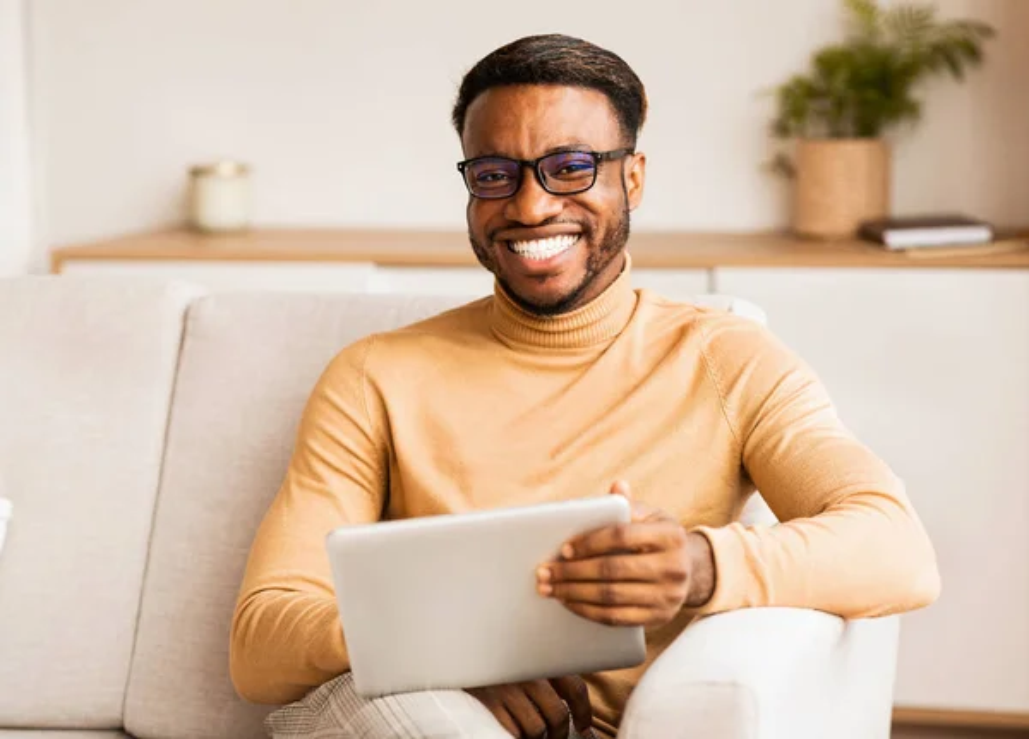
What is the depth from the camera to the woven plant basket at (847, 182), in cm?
312.3
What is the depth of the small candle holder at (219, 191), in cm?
334.2
